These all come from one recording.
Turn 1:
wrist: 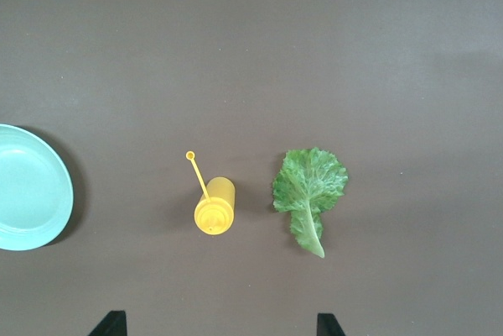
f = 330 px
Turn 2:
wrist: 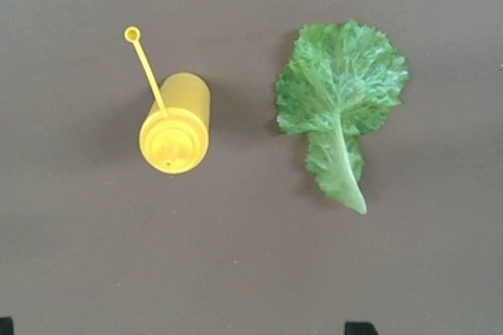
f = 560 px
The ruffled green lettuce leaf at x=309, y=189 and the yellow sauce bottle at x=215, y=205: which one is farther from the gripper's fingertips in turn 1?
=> The ruffled green lettuce leaf.
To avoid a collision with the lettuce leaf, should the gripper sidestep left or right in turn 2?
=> Left.
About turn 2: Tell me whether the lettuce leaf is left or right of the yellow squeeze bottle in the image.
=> Right.
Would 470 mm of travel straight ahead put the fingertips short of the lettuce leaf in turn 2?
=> No.
